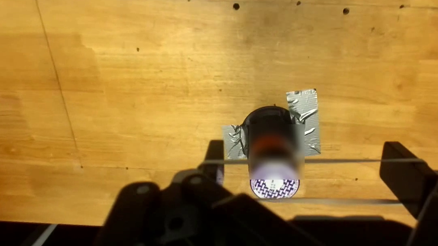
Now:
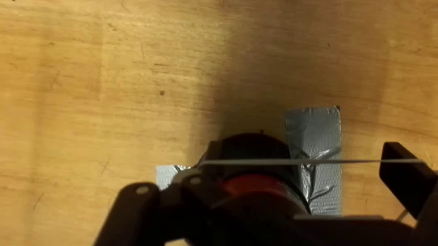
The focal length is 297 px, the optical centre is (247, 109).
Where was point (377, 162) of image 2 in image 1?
[338, 115]
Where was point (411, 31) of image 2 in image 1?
[355, 44]
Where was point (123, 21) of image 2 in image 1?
[195, 55]
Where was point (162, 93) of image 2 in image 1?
[220, 90]
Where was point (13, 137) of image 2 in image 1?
[149, 117]
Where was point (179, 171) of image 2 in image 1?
[234, 128]
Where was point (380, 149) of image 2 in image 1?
[339, 108]
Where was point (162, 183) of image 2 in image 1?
[225, 133]
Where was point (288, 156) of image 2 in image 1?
[289, 117]
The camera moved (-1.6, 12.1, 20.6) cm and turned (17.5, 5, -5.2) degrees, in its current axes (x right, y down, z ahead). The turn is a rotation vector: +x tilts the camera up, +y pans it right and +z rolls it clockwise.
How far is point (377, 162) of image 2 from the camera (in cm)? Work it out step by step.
Match in image 1: (338, 115)
Lens distortion: small
Without the rotation = (338, 115) rotated by (-17.5, -5, 5.2) degrees = (309, 216)
Shift in x = 309 - 377 = -68 px
Pixels from centre = 309 - 247 = 62 px
Depth = (focal length · move right - pixels from centre · move ahead) / shift = (297 · (-1.6) - 62 · 20.6) / (-68) = (-475.2 - 1277.2) / (-68) = -1752.4 / (-68) = 25.8 cm
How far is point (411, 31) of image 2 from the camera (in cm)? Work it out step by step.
Match in image 1: (355, 44)
Lens distortion: small
Without the rotation = (355, 44) rotated by (-17.5, -5, 5.2) degrees = (326, 145)
Shift in y = 145 - 31 = 114 px
Pixels from centre = 145 - 109 = 36 px
Depth = (focal length · move down - pixels from centre · move ahead) / shift = (297 · 12.1 - 36 · 20.6) / 114 = (3593.7 - 741.6) / 114 = 2852.1 / 114 = 25.0 cm
